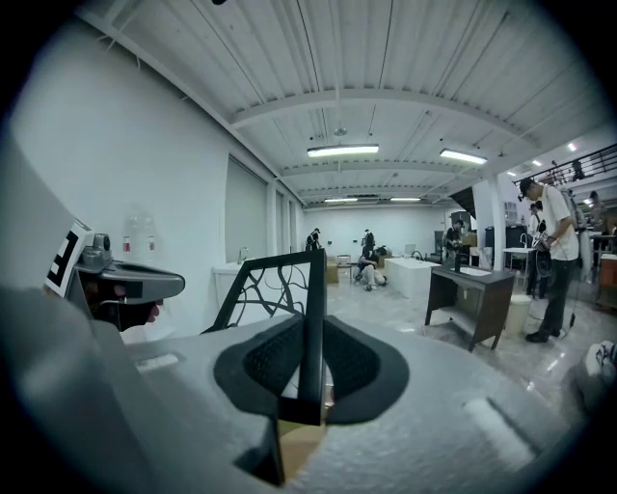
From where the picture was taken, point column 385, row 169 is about 299.0 cm away.
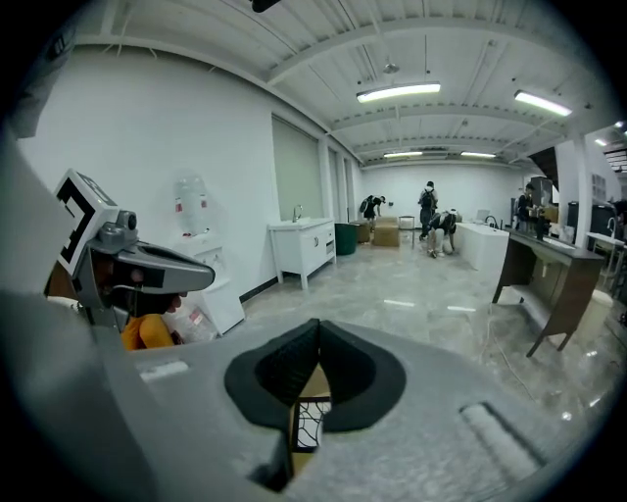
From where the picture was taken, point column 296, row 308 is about 145.1 cm away.
